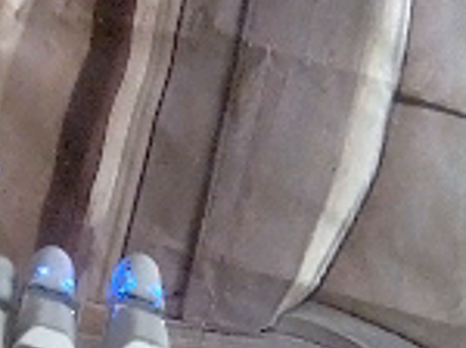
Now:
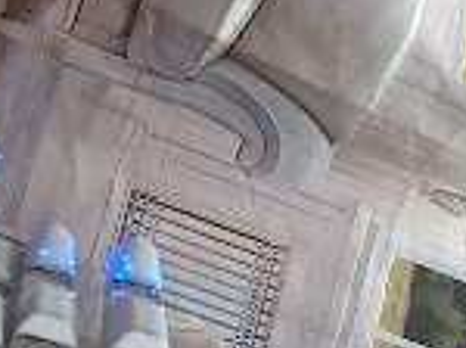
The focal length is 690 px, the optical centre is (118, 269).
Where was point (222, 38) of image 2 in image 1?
[303, 281]
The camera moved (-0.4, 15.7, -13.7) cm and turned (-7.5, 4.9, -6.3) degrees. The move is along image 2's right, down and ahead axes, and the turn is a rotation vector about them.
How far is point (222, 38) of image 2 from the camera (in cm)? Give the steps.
Match in image 1: (303, 281)
Lens distortion: small, but non-square pixels can throw off triangulation
Depth ≈ 65.8 cm
